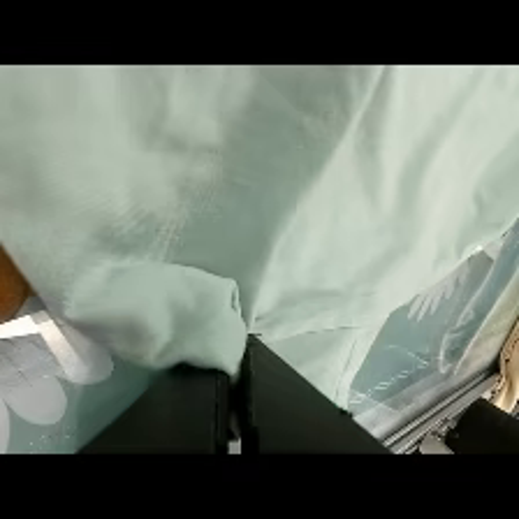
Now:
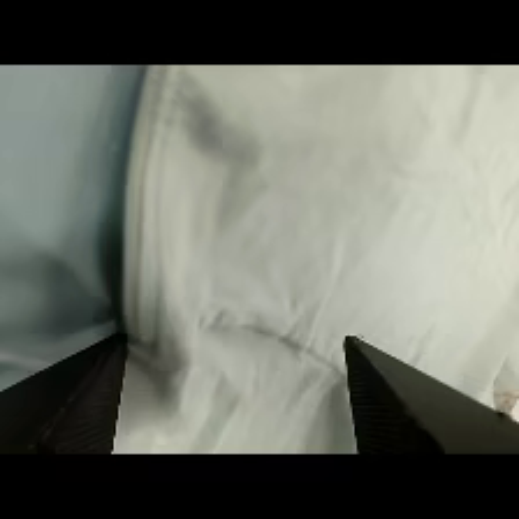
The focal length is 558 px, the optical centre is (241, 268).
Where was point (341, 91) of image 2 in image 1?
out of view
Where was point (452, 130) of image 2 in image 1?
out of view
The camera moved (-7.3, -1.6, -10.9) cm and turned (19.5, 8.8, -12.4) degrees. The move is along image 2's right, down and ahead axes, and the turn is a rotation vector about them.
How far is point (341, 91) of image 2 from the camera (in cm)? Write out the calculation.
Match in image 1: out of view, so can't triangulate
Estimated depth ≈ 21.7 cm
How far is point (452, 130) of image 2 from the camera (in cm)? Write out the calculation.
Match in image 1: out of view, so can't triangulate
Estimated depth ≈ 30.1 cm
